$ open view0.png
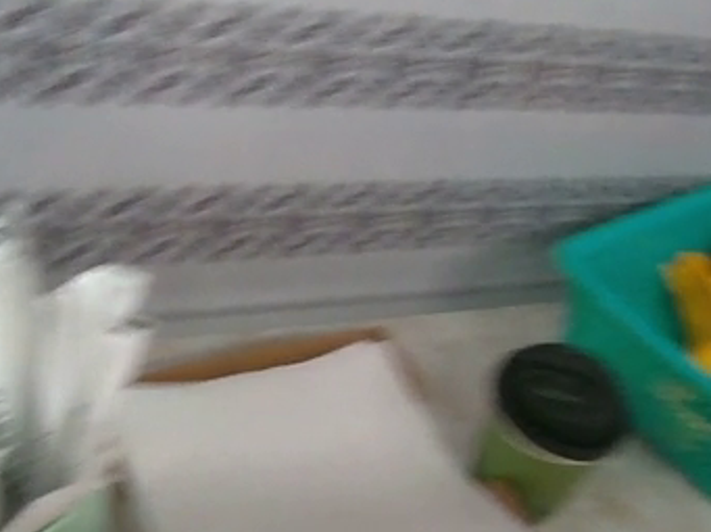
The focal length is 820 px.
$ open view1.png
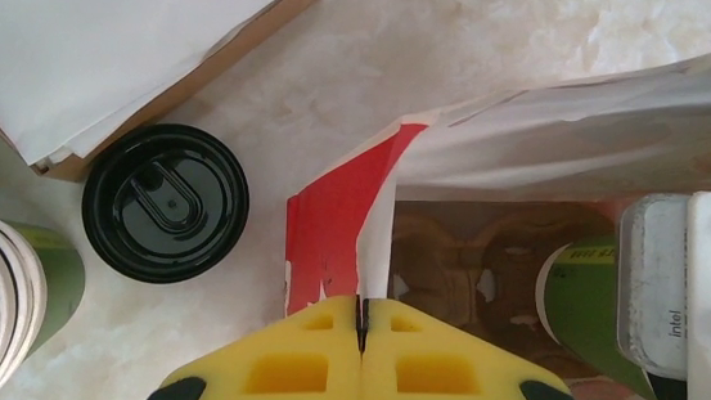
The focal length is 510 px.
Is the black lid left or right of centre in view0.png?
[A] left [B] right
B
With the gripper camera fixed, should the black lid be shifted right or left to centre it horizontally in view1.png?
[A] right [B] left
A
